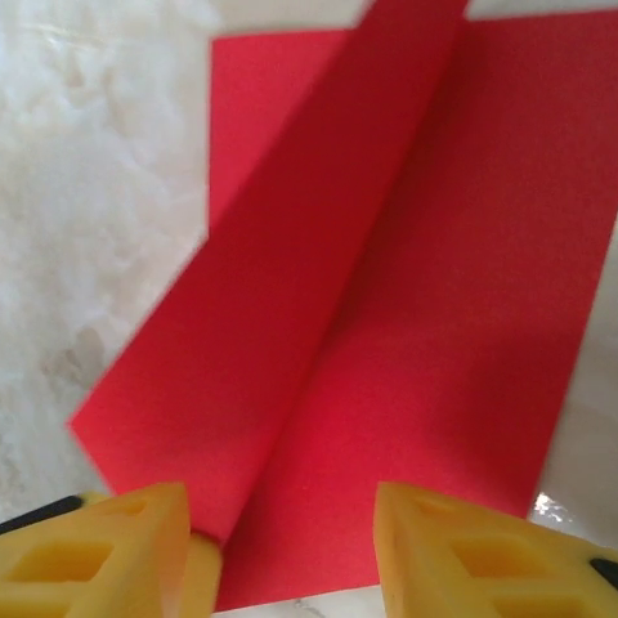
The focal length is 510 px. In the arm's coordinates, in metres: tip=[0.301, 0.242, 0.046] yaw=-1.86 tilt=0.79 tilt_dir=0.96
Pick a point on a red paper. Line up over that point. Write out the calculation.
Red paper: at (440, 372)
Where the gripper would land: (378, 445)
Offset right in the image ≈ 0.014 m
Offset up in the image ≈ 0.021 m
Image right, in the arm's axes = (cos(yaw), sin(yaw)) = (cos(-1.86), sin(-1.86)) = (-0.285, -0.958)
Image up, in the arm's axes = (-sin(yaw), cos(yaw)) = (0.958, -0.285)
Move = offset right × image right + offset up × image up = 0.014 × (-0.285, -0.958) + 0.021 × (0.958, -0.285) = (0.016, -0.019) m
Target = tip + move = (0.301, 0.242) + (0.016, -0.019) = (0.317, 0.223) m
Length of the move = √(0.016² + (-0.019)²) = 0.025 m
Already lined up (within 0.02 m)? 0.025 ≥ 0.02, so no
